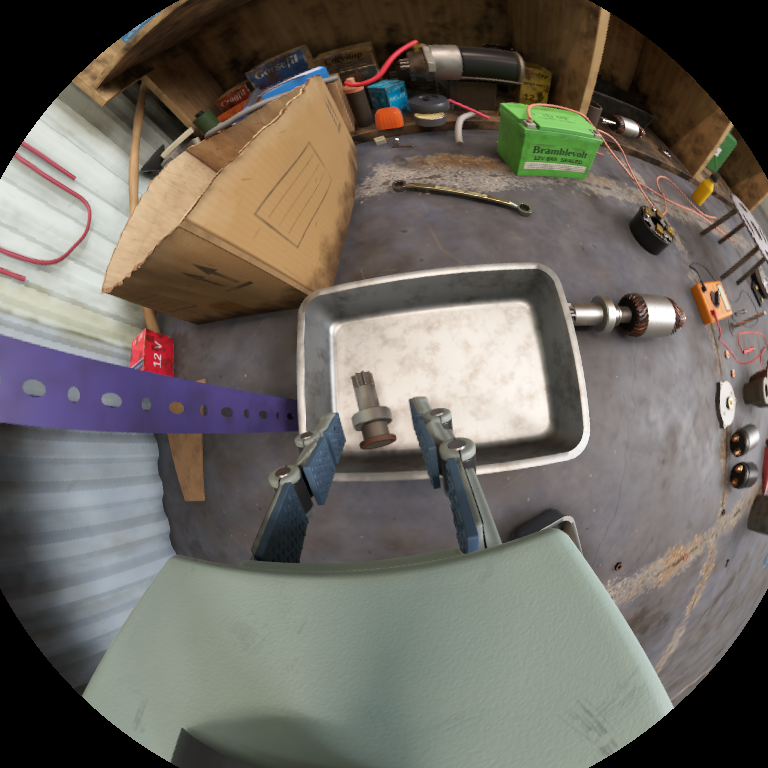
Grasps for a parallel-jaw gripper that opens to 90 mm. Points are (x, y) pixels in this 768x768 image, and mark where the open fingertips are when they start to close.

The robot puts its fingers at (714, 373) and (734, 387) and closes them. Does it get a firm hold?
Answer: No

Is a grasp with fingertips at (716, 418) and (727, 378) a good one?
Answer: Yes

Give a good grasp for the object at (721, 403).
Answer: [[722, 376], [725, 430]]

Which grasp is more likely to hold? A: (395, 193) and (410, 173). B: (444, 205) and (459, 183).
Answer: B

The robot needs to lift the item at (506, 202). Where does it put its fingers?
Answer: [[454, 206], [466, 185]]

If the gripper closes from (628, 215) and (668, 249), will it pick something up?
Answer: Yes

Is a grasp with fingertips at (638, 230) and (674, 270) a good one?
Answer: No

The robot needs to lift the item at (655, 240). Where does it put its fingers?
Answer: [[630, 212], [662, 256]]

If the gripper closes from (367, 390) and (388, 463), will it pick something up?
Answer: No

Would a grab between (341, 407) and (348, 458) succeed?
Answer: No

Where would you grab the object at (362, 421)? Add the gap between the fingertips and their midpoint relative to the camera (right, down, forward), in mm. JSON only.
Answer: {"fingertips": [[350, 434], [406, 418]], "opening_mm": 61, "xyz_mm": [-6, 43, 261]}

